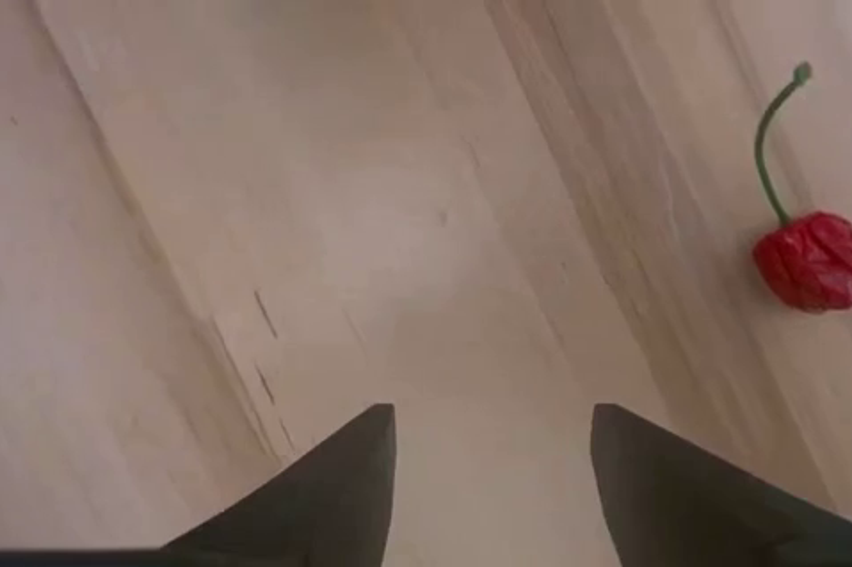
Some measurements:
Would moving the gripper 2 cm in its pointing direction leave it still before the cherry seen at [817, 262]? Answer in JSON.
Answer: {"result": true}
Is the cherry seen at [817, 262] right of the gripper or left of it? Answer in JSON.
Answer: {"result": "right"}
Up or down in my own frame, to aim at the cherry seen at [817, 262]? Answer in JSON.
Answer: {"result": "up"}
